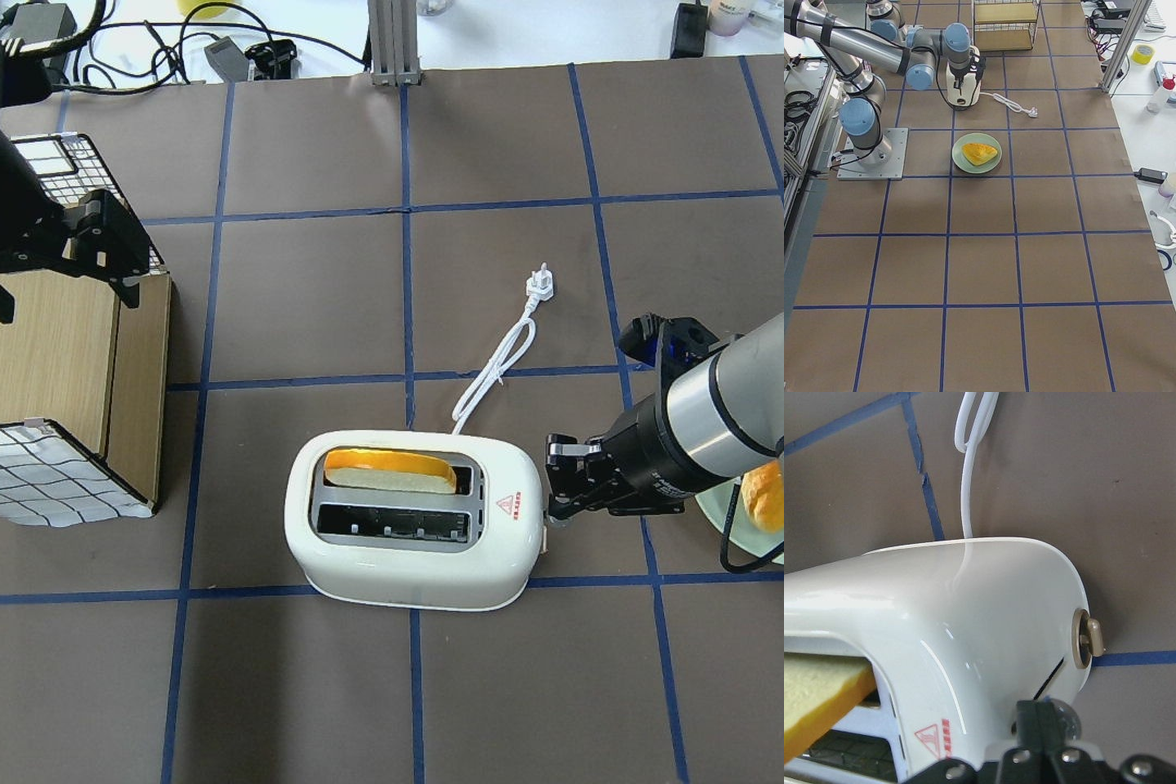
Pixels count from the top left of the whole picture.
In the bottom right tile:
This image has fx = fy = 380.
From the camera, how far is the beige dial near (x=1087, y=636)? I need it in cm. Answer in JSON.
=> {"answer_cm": 23.3}
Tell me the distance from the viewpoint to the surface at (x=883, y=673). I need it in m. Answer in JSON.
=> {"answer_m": 0.162}
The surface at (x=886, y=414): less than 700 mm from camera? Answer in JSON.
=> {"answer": true}
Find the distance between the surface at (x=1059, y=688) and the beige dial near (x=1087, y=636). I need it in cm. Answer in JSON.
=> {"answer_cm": 4.4}
